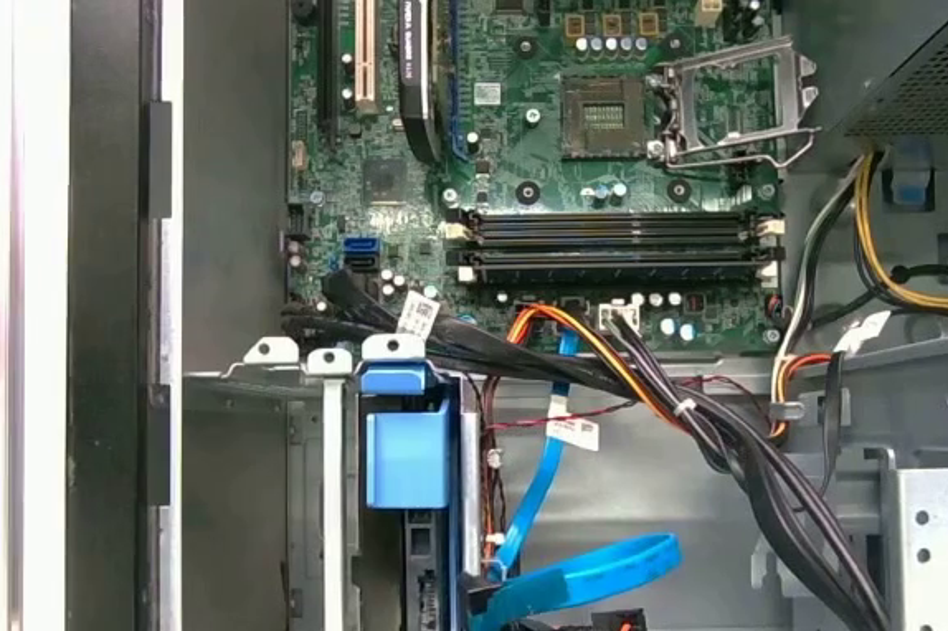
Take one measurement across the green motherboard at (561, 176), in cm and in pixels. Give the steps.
True size ≈ 24.3 cm
Opposite edges: (289, 176), (777, 176)
Size in pixels = 777 - 289 = 488 px
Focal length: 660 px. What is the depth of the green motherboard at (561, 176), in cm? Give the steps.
Distance = focal length × true size / size in pixels = 660 × 24.3 / 488 = 32.9 cm
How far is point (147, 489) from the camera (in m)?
0.170
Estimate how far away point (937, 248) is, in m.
0.331
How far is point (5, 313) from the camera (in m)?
0.348
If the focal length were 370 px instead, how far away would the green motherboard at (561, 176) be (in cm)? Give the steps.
Distance = focal length × true size / size in pixels = 370 × 24.3 / 488 = 18.4 cm
